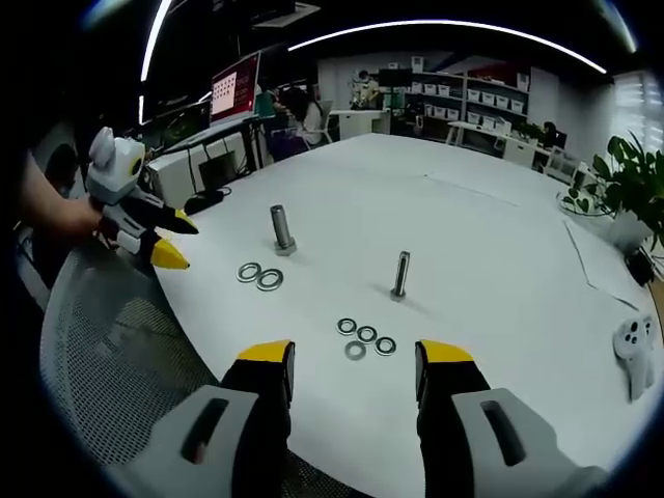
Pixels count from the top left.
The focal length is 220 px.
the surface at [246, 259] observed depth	29.4cm.
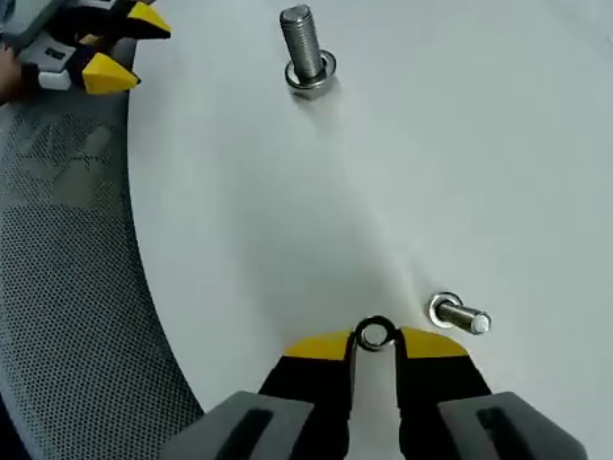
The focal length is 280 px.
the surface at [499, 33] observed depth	16.1cm.
